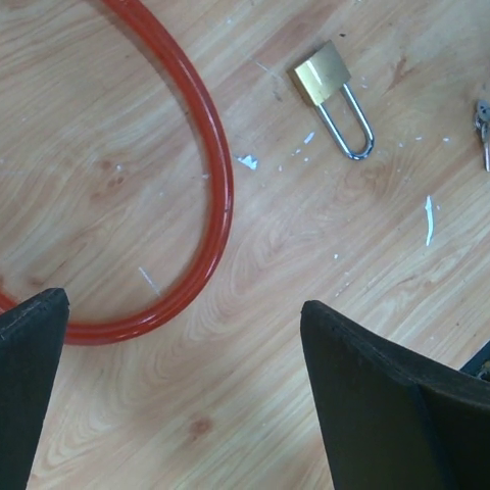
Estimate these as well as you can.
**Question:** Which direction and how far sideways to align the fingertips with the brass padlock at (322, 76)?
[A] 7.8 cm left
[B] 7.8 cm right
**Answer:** [B] 7.8 cm right

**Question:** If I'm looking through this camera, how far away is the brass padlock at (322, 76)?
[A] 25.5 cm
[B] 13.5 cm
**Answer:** [A] 25.5 cm

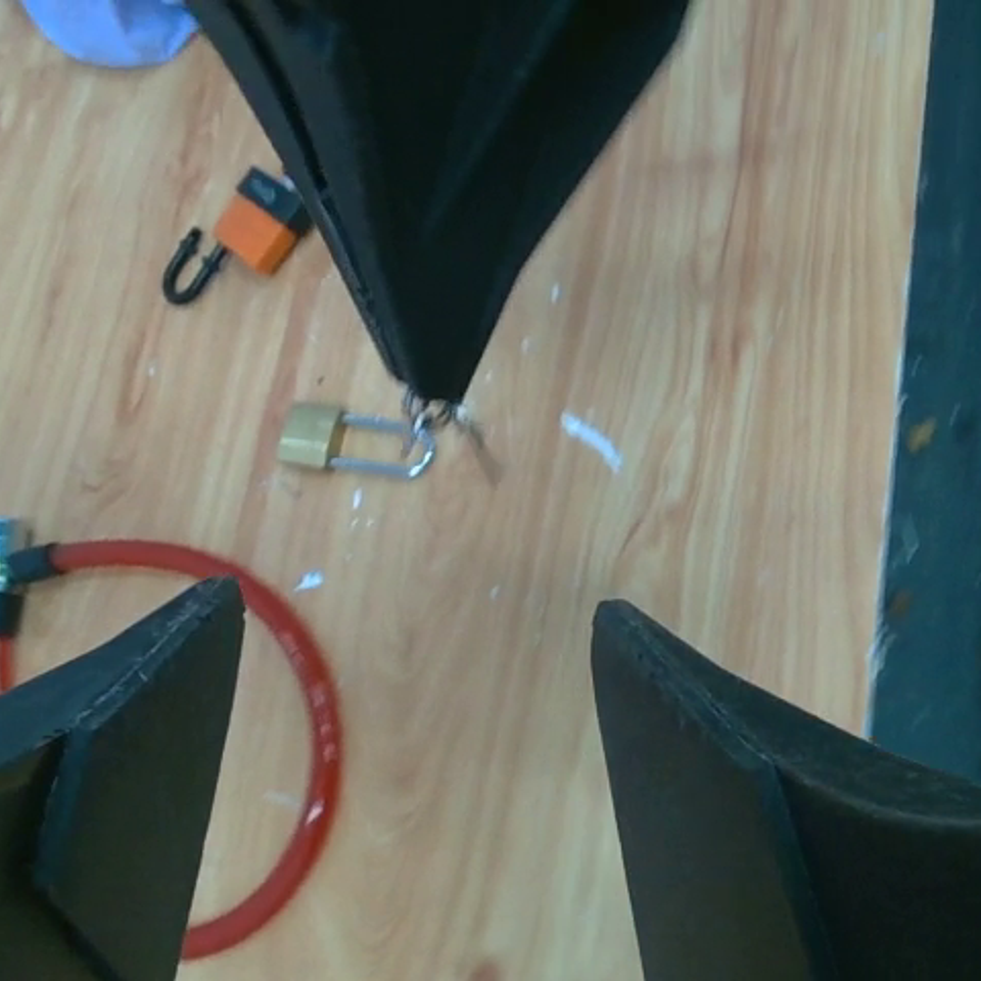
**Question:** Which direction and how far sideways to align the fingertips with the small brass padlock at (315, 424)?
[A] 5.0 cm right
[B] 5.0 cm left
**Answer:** [B] 5.0 cm left

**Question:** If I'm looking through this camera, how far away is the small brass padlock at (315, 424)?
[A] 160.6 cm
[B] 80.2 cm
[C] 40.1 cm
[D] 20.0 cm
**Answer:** [C] 40.1 cm

